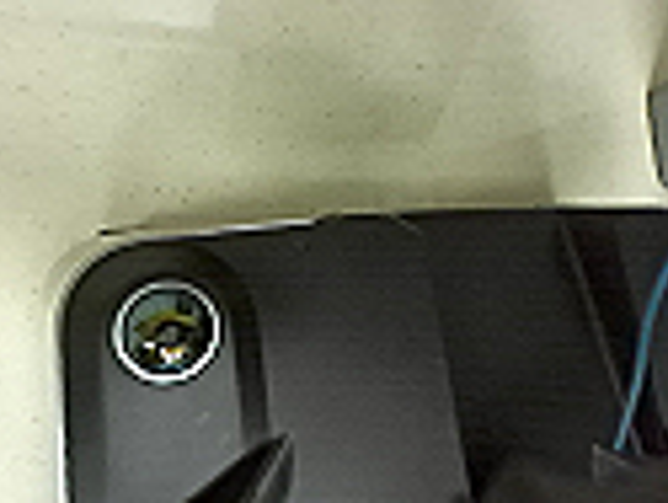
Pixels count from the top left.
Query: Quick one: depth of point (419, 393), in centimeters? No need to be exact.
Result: 31 centimeters, roughly.
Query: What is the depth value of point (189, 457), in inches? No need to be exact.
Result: Close to 10 inches.
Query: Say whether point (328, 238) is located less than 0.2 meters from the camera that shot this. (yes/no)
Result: No
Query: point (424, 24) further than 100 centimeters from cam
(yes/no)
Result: No
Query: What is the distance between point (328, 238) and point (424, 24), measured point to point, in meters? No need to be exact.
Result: Approximately 0.53 meters.
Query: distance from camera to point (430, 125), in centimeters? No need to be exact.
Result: Maybe 69 centimeters.
